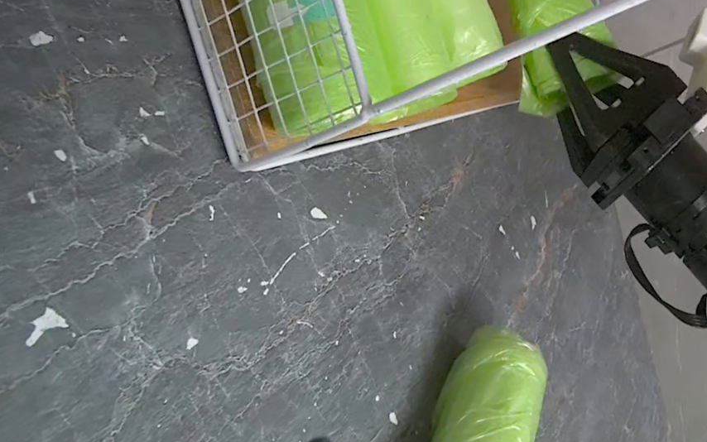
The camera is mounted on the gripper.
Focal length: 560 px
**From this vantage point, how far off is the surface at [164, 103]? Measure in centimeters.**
Around 25.3 cm.

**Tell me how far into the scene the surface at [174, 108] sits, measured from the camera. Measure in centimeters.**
25.5 cm from the camera.

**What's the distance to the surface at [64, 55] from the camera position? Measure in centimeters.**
23.2 cm, roughly.

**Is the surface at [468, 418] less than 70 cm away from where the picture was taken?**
yes

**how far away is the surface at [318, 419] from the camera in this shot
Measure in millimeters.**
It's roughly 275 mm from the lens.

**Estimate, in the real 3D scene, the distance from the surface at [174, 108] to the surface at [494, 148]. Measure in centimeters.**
Around 23.5 cm, point to point.

